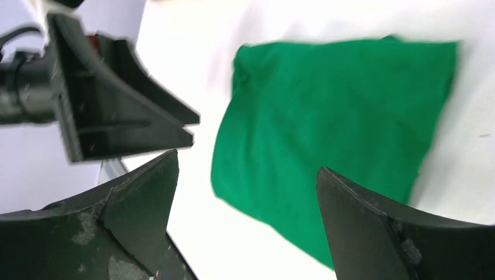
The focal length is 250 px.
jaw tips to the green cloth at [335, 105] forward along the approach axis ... 10.2 cm
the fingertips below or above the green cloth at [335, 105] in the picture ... below
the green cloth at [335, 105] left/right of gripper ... right
